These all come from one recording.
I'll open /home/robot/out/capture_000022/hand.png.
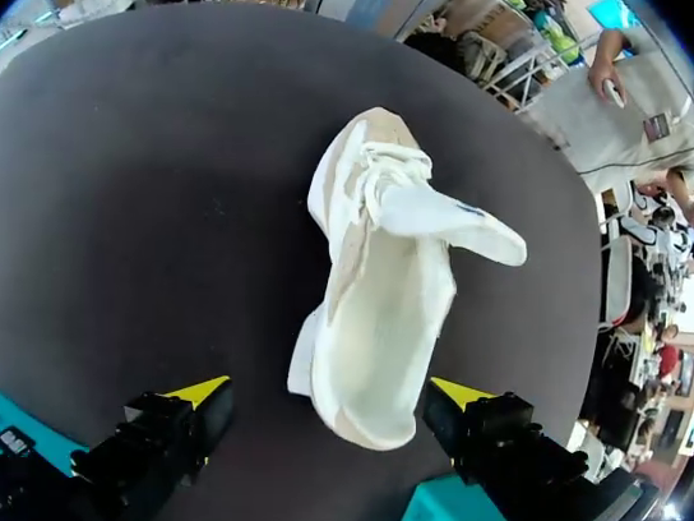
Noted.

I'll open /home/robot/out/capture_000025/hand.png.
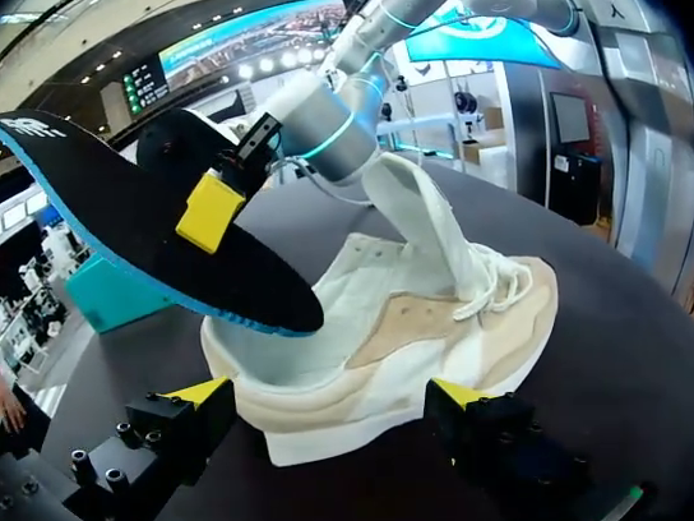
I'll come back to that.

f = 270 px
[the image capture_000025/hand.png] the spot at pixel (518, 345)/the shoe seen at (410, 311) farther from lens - the spot at pixel (518, 345)
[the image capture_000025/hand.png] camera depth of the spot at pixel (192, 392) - 0.073 m
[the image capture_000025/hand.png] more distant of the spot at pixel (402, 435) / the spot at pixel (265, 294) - the spot at pixel (402, 435)
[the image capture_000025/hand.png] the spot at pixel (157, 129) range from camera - 0.155 m
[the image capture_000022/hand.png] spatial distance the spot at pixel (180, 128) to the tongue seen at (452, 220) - 0.269 m
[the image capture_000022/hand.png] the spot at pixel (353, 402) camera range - 0.153 m
